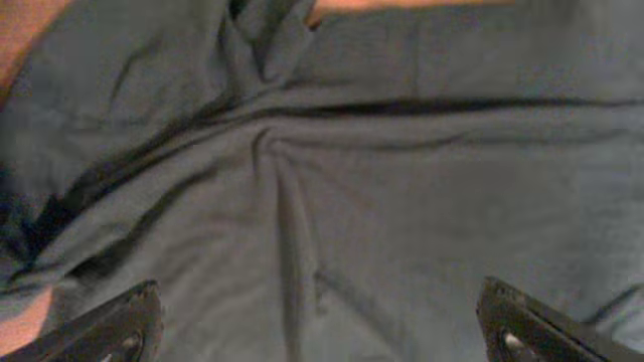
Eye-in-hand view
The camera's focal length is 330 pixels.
Moving straight along its axis, the tool tip reaches the level of the fabric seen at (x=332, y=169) after 0.19 m.
